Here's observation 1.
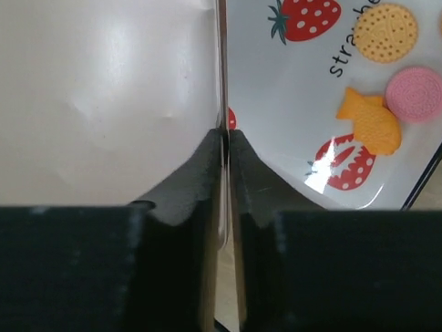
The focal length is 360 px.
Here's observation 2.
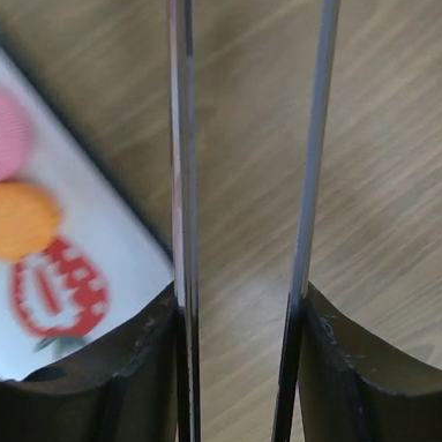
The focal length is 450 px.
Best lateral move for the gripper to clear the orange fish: right.
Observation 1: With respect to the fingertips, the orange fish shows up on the right side of the frame.
